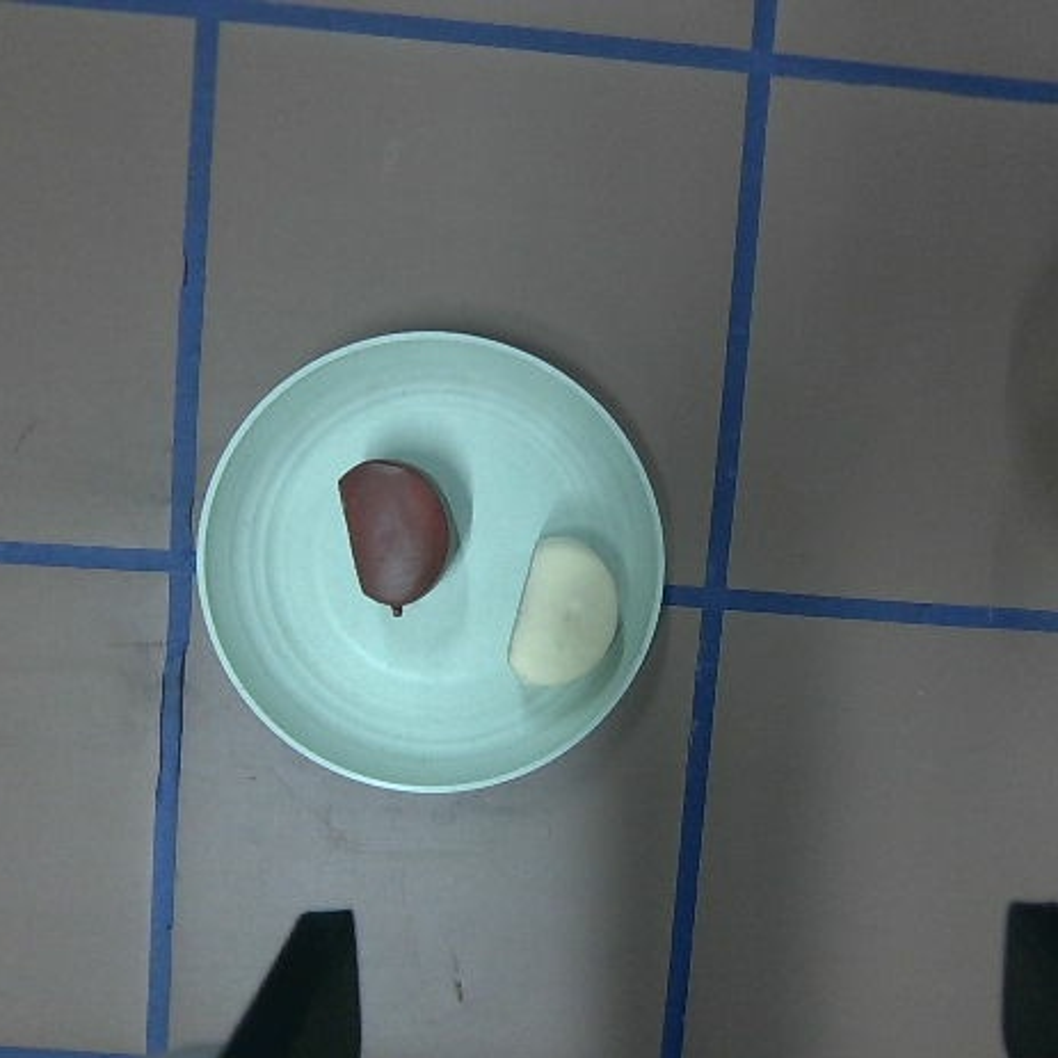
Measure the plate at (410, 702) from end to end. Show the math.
Real span ≈ 20.1 cm
Opposite edges: (199, 562), (663, 562)
Span in pixels = 663 - 199 = 464 px
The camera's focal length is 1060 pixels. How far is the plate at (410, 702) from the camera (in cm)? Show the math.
Depth = focal length · real span / span in pixels = 1060 · 20.1 / 464 = 45.9 cm
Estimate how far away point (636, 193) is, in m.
0.472
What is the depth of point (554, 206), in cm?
47.1
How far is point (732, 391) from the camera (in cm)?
48.2
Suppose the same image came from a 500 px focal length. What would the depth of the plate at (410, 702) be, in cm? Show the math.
Depth = focal length · real span / span in pixels = 500 · 20.1 / 464 = 21.7 cm
